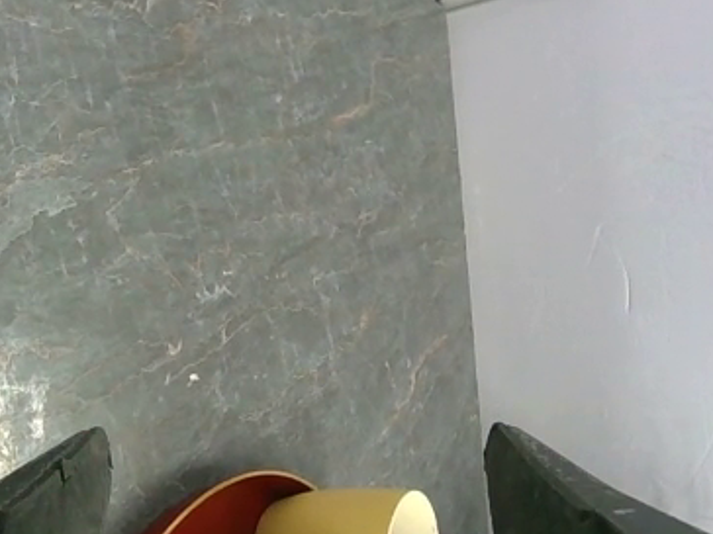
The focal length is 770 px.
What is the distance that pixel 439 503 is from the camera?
2.531 ft

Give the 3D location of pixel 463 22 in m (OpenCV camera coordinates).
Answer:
(0.123, -0.284, 0.936)

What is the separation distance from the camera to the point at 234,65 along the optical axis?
52.9cm

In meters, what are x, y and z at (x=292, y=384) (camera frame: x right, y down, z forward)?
(-0.047, 0.086, 0.553)

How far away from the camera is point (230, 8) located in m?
0.531

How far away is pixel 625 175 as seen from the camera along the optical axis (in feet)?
2.828

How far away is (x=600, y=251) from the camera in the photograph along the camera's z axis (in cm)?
87.5

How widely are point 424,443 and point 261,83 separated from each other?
0.384m

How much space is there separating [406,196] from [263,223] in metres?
0.255

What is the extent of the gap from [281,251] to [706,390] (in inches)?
20.70

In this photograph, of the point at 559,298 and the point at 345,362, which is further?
the point at 559,298

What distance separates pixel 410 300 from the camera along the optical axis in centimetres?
74.8

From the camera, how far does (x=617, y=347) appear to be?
2.849 ft

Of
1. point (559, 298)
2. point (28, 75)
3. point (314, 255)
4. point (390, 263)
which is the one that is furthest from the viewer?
point (559, 298)

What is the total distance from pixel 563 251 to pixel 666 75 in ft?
0.687

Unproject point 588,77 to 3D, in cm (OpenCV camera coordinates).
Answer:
(25.2, -20.6, 87.8)

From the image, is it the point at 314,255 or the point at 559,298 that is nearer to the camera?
the point at 314,255

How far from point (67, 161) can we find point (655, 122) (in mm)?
658

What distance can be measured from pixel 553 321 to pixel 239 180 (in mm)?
501

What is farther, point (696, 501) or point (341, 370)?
point (696, 501)

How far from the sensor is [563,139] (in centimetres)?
89.0

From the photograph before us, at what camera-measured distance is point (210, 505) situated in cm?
44.0

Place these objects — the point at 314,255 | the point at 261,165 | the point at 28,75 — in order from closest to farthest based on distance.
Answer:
the point at 28,75
the point at 261,165
the point at 314,255
